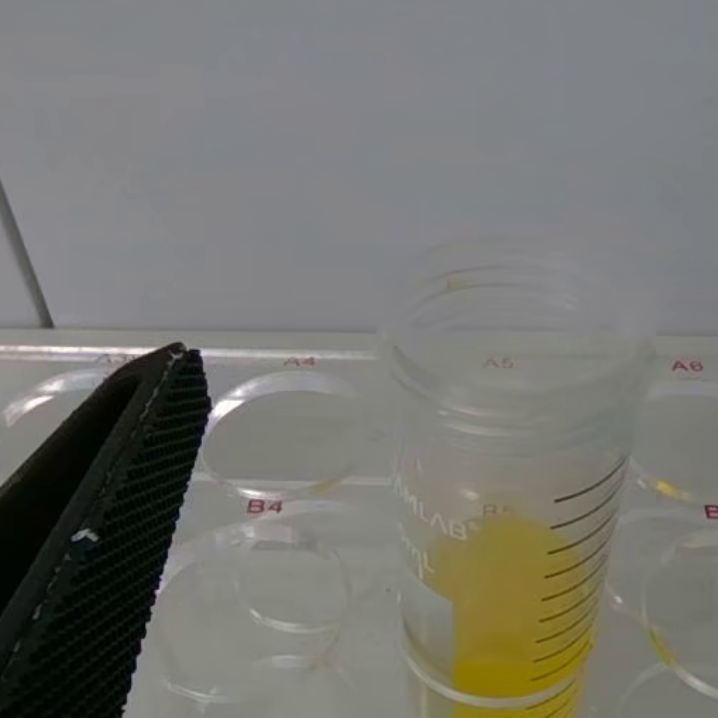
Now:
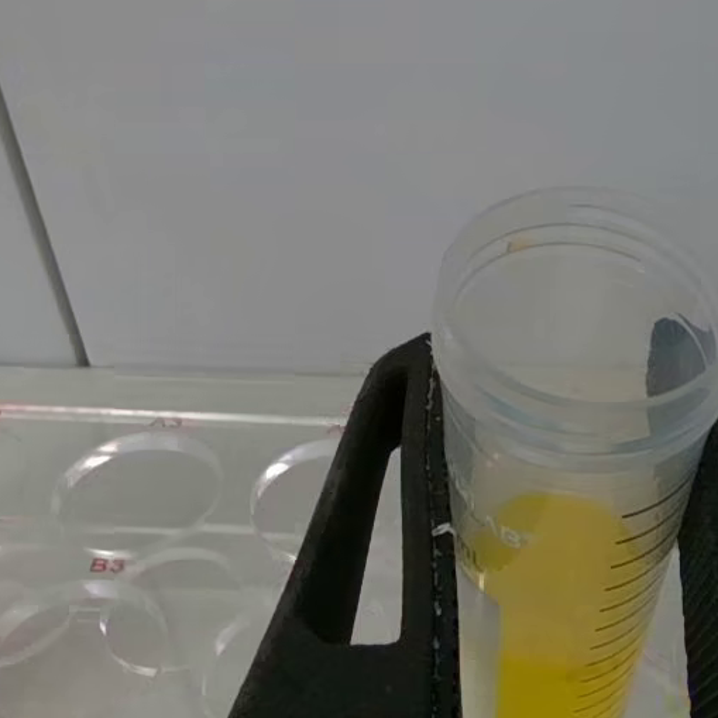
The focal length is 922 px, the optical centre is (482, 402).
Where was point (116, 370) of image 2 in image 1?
[81, 328]
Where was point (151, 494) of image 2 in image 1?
hidden
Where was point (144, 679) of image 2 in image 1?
hidden
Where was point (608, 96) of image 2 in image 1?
[588, 17]
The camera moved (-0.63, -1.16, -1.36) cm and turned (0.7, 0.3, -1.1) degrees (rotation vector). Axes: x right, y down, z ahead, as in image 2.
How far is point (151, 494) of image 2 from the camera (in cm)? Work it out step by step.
In image 1: hidden, so can't triangulate
Depth by eye ~ 26.1 cm
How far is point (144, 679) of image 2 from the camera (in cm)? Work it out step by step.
In image 1: hidden, so can't triangulate
Depth by eye ~ 21.3 cm
